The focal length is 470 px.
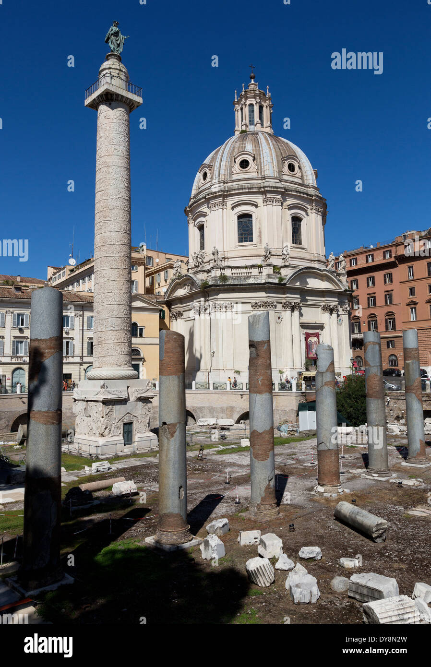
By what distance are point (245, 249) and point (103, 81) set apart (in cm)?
1903

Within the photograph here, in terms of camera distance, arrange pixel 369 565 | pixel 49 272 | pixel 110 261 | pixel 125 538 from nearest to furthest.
pixel 369 565
pixel 125 538
pixel 110 261
pixel 49 272

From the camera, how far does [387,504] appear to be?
1218cm

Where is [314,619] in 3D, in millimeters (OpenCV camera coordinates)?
(1402, 4043, 6633)

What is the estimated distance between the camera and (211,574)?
8.13 m

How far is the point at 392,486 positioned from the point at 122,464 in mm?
9701

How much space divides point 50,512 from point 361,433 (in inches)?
729

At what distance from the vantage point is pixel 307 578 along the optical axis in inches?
286

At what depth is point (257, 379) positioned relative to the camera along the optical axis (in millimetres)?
11383

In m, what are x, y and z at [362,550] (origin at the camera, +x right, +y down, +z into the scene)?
(2.88, 4.24, 9.16)

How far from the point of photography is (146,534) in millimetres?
10188

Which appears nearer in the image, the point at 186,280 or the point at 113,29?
the point at 113,29

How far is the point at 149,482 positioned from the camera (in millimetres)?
14852

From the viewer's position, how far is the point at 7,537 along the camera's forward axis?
9891mm

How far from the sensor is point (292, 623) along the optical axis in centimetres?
654

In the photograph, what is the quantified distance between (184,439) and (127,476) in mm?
7233

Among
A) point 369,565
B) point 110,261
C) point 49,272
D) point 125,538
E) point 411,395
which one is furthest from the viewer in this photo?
point 49,272

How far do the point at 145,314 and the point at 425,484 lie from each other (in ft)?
103

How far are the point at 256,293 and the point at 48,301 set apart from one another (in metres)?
28.4

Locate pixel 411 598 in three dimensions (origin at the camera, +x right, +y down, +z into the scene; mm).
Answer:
(2965, 4010, 7090)

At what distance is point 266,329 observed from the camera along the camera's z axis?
11.5 meters
